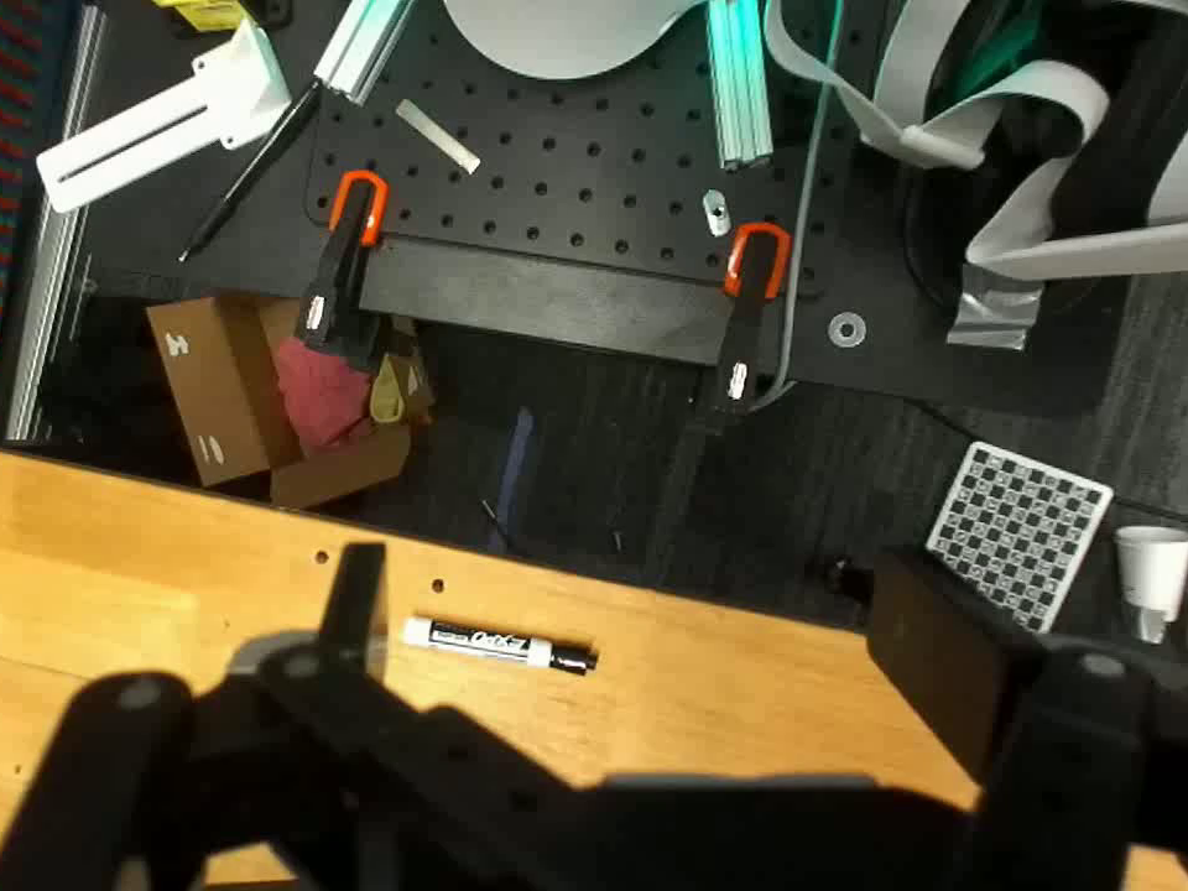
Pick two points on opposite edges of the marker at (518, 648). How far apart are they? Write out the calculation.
Physical size ≈ 12.3 cm
Edges: (403, 629), (596, 662)
Size in the image = √((596 − 403)² + (662 − 629)²) = 196 px
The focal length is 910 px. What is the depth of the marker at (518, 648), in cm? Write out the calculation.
Depth = focal length × physical size ÷ size in the image = 910 × 12.3 ÷ 196 = 57.1 cm
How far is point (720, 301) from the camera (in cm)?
52.1
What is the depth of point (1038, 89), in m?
0.366
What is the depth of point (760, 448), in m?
1.517
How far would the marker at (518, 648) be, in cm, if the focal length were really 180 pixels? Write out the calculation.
Depth = focal length × physical size ÷ size in the image = 180 × 12.3 ÷ 196 = 11.3 cm
